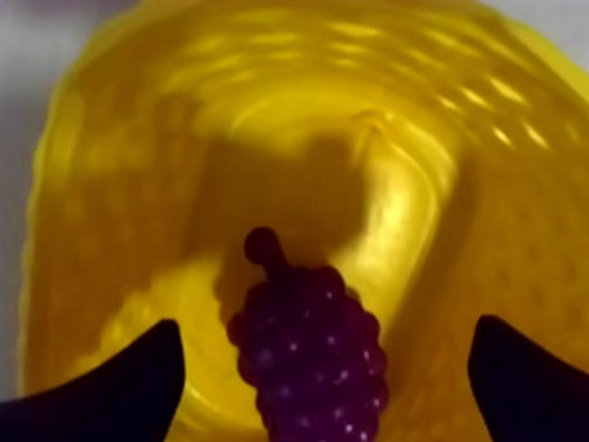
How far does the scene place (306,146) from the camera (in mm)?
202

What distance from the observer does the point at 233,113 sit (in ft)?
0.623

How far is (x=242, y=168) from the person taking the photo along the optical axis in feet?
0.668

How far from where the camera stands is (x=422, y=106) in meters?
0.181

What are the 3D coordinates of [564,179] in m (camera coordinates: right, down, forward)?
(0.098, -0.015, 0.144)

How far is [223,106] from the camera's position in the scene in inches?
7.20

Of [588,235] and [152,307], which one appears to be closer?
[588,235]

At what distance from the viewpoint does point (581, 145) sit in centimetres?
12.7

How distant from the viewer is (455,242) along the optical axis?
20.8cm

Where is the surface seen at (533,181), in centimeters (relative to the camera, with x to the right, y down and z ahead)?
(9.4, -1.6, 16.2)

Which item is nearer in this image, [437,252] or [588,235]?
[588,235]

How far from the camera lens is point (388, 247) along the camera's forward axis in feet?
0.694

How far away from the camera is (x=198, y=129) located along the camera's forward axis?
0.183m

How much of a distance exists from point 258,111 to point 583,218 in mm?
139

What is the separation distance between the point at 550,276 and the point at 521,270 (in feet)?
0.058

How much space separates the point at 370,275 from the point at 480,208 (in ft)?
0.201

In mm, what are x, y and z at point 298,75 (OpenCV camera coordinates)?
(1, -59, 178)

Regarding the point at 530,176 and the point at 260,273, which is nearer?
the point at 530,176

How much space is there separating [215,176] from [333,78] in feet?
0.225

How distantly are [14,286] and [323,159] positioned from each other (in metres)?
0.186

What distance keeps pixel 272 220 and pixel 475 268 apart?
3.86 inches

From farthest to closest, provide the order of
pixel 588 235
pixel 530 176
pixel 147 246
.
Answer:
pixel 147 246 → pixel 530 176 → pixel 588 235

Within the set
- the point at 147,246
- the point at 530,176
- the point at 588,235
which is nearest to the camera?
the point at 588,235
